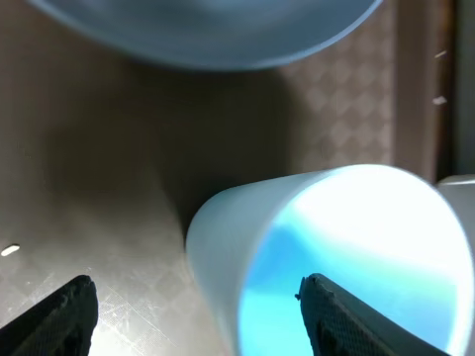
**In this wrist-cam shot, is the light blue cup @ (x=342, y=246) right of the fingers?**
Yes

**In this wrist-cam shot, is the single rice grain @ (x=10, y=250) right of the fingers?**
No

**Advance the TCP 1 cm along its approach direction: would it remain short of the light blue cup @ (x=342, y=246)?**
Yes

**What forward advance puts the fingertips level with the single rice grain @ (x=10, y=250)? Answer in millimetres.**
37 mm

